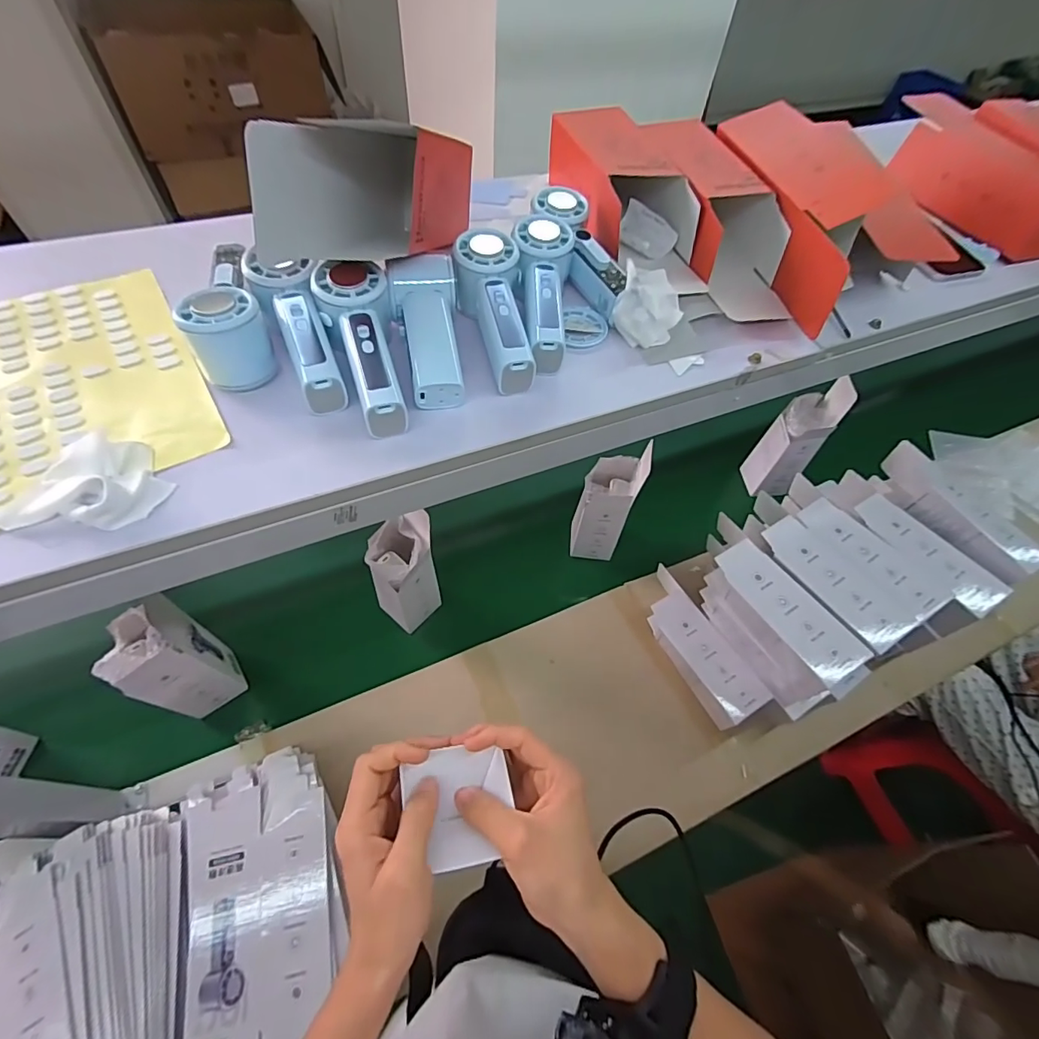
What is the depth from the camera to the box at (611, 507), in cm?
80.1
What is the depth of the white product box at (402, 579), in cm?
71.7
